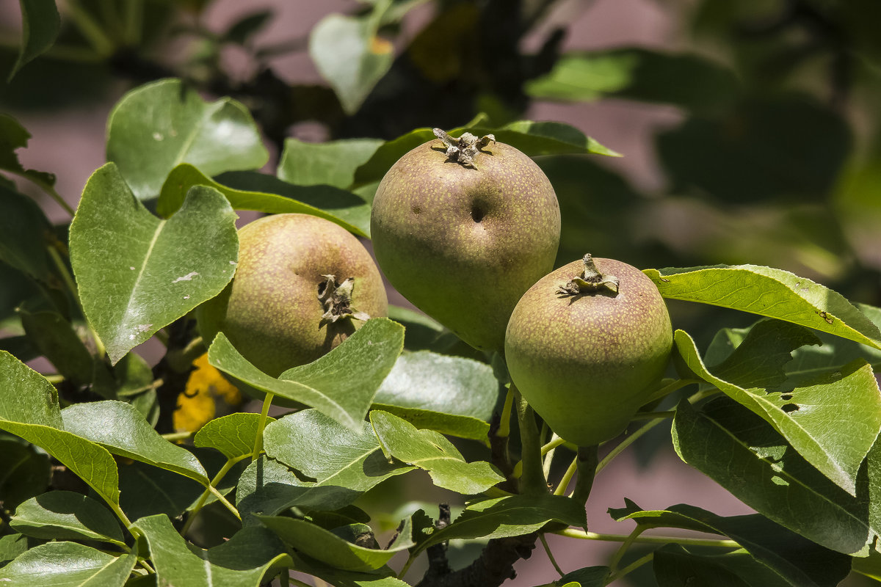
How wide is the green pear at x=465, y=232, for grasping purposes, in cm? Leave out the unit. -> 4.0
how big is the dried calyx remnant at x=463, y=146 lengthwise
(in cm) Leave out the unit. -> 1.1
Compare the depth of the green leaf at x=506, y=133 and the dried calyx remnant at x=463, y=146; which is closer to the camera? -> dried calyx remnant
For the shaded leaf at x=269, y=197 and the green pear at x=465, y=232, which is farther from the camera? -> shaded leaf
